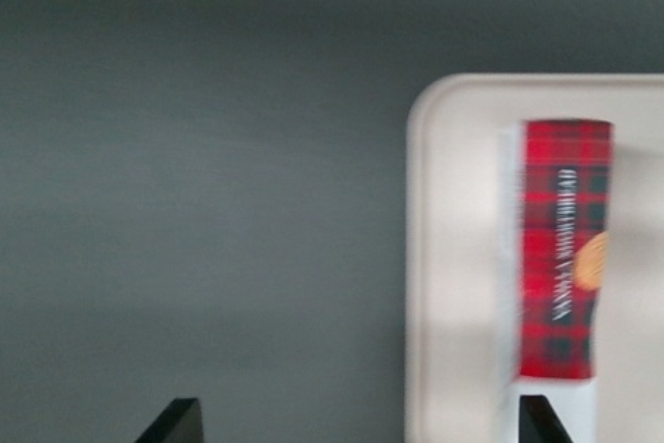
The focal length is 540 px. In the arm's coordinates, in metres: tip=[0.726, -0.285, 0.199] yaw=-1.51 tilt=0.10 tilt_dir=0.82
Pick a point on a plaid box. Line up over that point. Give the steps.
Plaid box: at (565, 256)
Spot straight below the gripper: (396, 278)
Error right in the picture ≈ 0.084 m
Error up in the picture ≈ 0.030 m
Picture right, in the arm's axes = (cos(yaw), sin(yaw)) = (cos(-1.51), sin(-1.51)) = (0.061, -0.998)
Picture up, in the arm's axes = (-sin(yaw), cos(yaw)) = (0.998, 0.061)
Move = error right × picture right + error up × picture up = 0.084 × (0.061, -0.998) + 0.030 × (0.998, 0.061) = (0.035, -0.082) m
Target = tip + move = (0.726, -0.285) + (0.035, -0.082) = (0.761, -0.367) m
Distance to move = √(0.035² + (-0.082)²) = 0.089 m
Lined up to begin with (within 0.02 m)? 0.089 ≥ 0.02, so no
